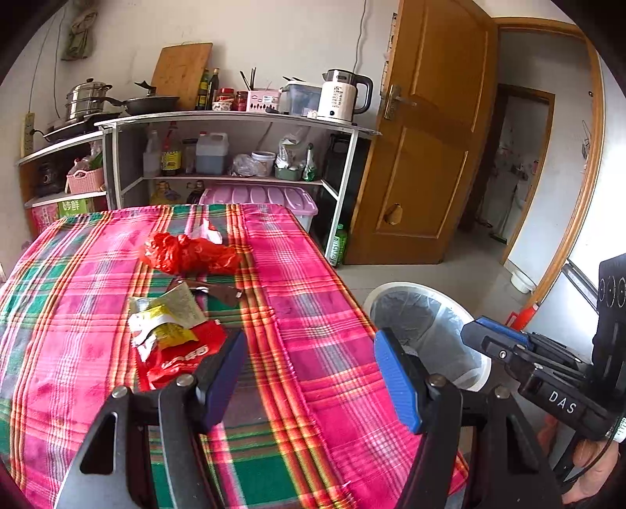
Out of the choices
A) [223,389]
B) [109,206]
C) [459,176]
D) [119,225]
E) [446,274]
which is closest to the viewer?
[223,389]

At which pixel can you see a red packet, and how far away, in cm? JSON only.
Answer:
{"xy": [183, 354], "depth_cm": 18.8}

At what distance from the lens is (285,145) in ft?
3.368

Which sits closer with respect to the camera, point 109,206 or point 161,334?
point 161,334

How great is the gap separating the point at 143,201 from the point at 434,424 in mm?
1466

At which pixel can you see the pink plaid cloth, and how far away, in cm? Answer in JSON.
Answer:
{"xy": [333, 305], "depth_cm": 28.6}

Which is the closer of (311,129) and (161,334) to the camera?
(161,334)

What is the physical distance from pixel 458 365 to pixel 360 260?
1020 mm

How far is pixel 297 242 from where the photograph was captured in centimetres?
39.5

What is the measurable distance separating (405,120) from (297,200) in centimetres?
66.9

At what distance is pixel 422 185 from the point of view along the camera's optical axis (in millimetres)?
1160

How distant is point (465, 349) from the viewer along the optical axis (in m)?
0.362

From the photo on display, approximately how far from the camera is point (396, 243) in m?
1.348

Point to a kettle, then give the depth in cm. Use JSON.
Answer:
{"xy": [342, 96], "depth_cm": 75.2}

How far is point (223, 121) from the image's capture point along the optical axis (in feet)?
3.463

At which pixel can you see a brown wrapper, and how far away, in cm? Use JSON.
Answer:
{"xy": [222, 294], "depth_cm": 25.7}

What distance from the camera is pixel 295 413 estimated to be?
0.549 ft

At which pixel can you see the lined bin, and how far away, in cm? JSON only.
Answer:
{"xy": [411, 287], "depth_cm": 42.6}

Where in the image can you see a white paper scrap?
(211,234)

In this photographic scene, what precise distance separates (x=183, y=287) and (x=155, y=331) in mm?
80

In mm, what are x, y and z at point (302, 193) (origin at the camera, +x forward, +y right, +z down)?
(1255, -37, -407)

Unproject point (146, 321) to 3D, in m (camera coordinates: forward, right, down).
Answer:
(0.178, -0.147, 0.047)

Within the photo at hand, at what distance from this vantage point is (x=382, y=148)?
99.0cm
